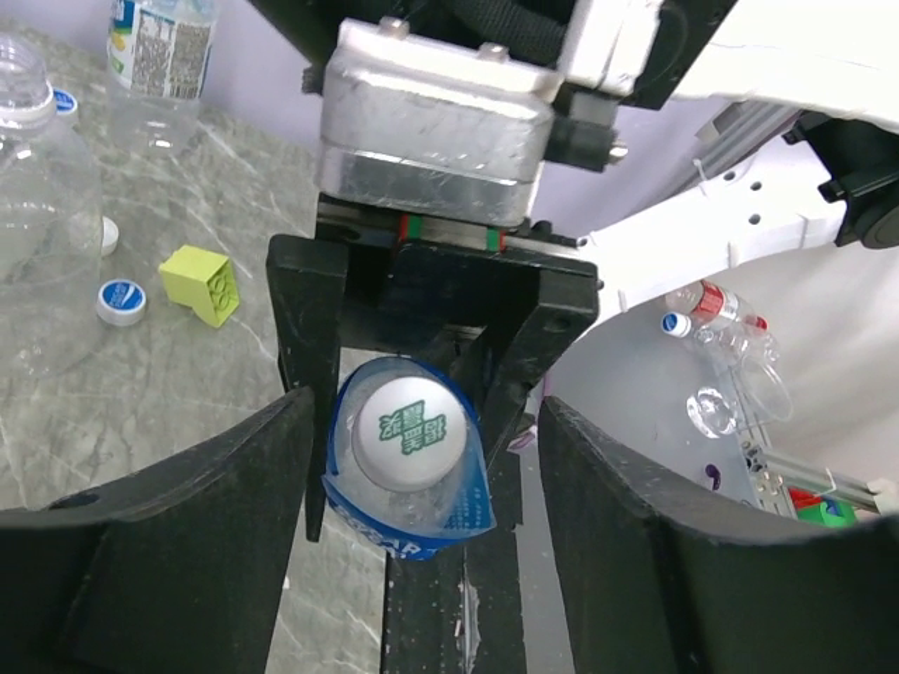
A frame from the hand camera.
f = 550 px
Q1. Suppose the lens is sharp at the distance of the bottle at (160, 38). Is the cap at (410, 428) blurry from being in front of the focus or behind the focus?
a. in front of the focus b. behind the focus
A1. a. in front of the focus

Q2. If the cap at (410, 428) and the bottle at (160, 38) were towed in a line straight toward the camera, would the bottle at (160, 38) be in front?
a. no b. yes
A2. a. no

Q3. Which direction, left or right, should a viewer glance to move from the cap at (410, 428) over to the yellow-green block at (198, 277) in this picture?
a. left b. right
A3. a. left

Q4. If this photo were mirrored horizontally, on which side of the gripper would the bottle at (160, 38) appear, right or left?
a. left b. right
A4. b. right

Q5. If you guide a person facing the camera toward the yellow-green block at (198, 277) by clock directions, with 12 straight ahead, is it closer to 3 o'clock or 9 o'clock?
a. 9 o'clock b. 3 o'clock
A5. b. 3 o'clock

Q6. Counting pixel rows from the top of the image, which of the bottle at (160, 38) or the cap at (410, 428) has the higher row index?
a. the bottle b. the cap
A6. b. the cap

